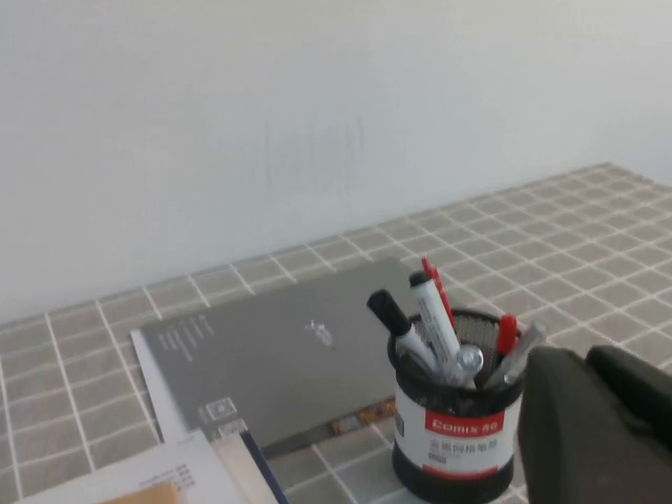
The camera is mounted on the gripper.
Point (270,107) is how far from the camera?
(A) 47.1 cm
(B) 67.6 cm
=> B
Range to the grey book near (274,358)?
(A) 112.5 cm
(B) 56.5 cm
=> B
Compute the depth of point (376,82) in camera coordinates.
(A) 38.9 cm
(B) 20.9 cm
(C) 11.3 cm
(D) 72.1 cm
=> D
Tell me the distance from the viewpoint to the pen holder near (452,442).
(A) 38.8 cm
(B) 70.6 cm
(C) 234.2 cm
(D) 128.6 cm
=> A
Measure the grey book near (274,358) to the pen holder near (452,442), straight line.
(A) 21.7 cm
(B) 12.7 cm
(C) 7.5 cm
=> A
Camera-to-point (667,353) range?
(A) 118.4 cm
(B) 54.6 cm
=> B
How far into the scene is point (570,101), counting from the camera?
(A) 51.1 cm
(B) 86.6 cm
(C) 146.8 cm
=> B
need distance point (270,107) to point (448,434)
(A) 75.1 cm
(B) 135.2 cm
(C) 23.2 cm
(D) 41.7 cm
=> D
